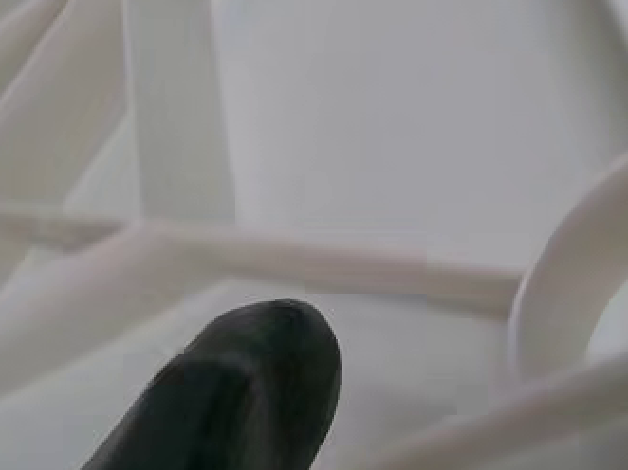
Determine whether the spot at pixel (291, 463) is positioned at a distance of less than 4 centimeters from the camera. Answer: nope
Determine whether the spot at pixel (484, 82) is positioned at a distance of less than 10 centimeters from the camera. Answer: nope
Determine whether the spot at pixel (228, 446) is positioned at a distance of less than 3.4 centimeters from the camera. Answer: nope
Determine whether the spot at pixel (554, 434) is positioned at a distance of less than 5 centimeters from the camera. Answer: nope
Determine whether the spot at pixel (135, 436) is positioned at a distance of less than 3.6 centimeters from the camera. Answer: nope
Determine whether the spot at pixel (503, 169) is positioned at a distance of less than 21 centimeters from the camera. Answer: yep
